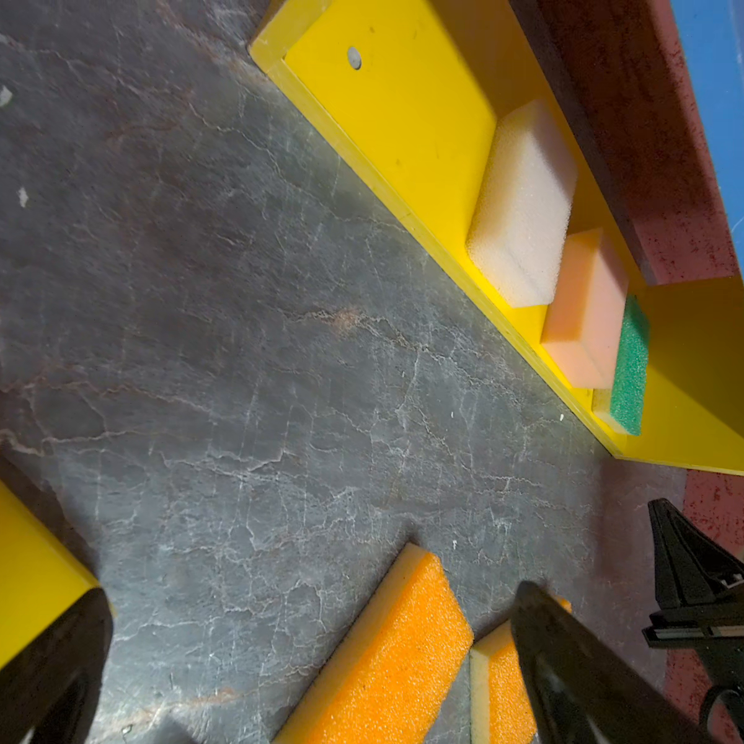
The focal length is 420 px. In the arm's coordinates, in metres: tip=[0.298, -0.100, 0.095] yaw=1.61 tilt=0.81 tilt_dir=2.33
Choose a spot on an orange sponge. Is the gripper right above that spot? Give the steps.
Orange sponge: pixel (583, 323)
Going straight down, the gripper lands at: (167, 516)
Error right in the image ≈ 0.291 m
Error up in the image ≈ 0.088 m
Image right, in the arm's axes = (cos(yaw), sin(yaw)) = (cos(1.61), sin(1.61)) = (-0.039, 0.999)
Image up, in the arm's axes = (-sin(yaw), cos(yaw)) = (-0.999, -0.039)
Move = error right · image right + error up · image up = 0.291 · (-0.039, 0.999) + 0.088 · (-0.999, -0.039) = (-0.099, 0.287) m
Target = tip + move = (0.298, -0.100) + (-0.099, 0.287) = (0.199, 0.187) m
Distance to move = √((-0.099)² + 0.287²) = 0.304 m
Lined up (within 0.02 m)? 0.304 ≥ 0.02, so no
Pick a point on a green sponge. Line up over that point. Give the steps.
Green sponge: pixel (615, 404)
Going straight down, the gripper lands at: (167, 516)
Error right in the image ≈ 0.393 m
Error up in the image ≈ 0.029 m
Image right, in the arm's axes = (cos(yaw), sin(yaw)) = (cos(1.61), sin(1.61)) = (-0.039, 0.999)
Image up, in the arm's axes = (-sin(yaw), cos(yaw)) = (-0.999, -0.039)
Move = error right · image right + error up · image up = 0.393 · (-0.039, 0.999) + 0.029 · (-0.999, -0.039) = (-0.044, 0.391) m
Target = tip + move = (0.298, -0.100) + (-0.044, 0.391) = (0.254, 0.291) m
Distance to move = √((-0.044)² + 0.391²) = 0.393 m
Lined up before moving (within 0.02 m)? 0.393 ≥ 0.02, so no
